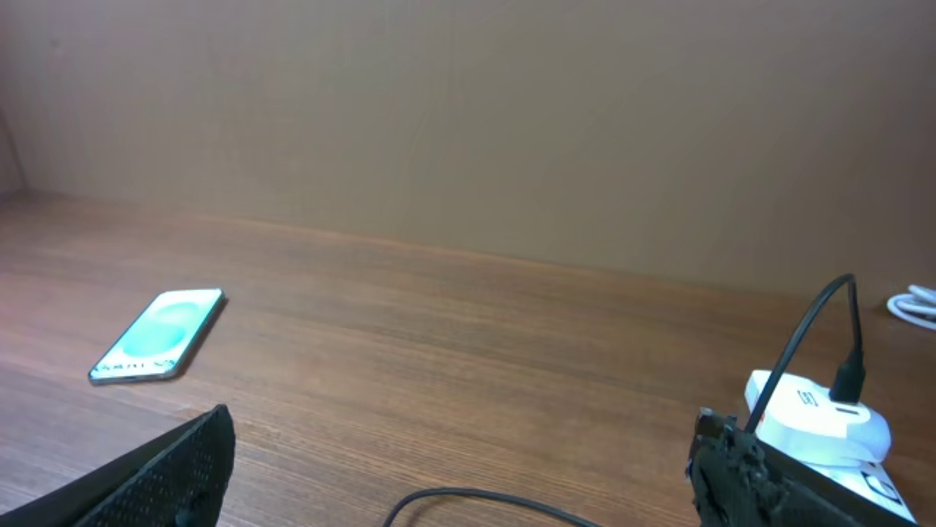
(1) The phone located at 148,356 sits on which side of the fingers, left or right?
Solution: Left, as far as I can tell.
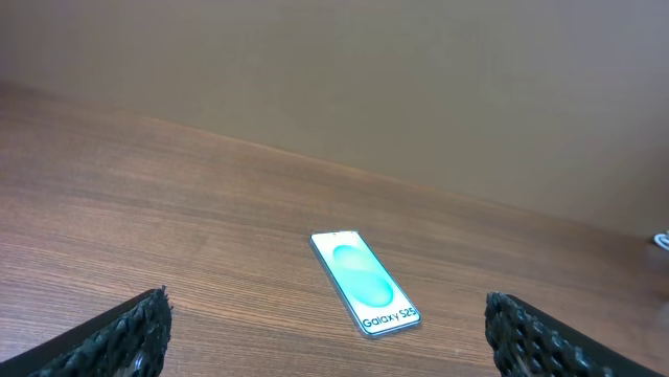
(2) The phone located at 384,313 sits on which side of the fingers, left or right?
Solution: Right, as far as I can tell.
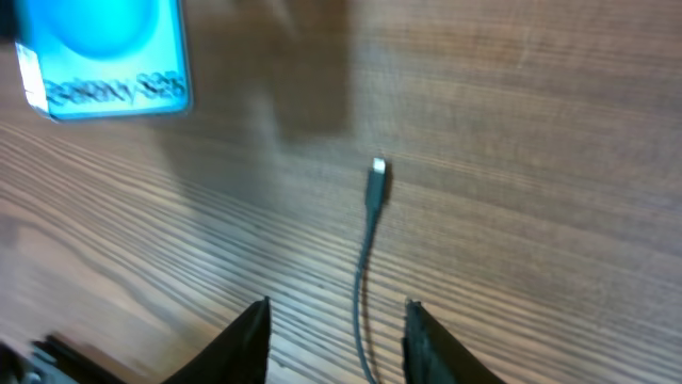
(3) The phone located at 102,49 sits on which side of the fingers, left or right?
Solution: Left, as far as I can tell.
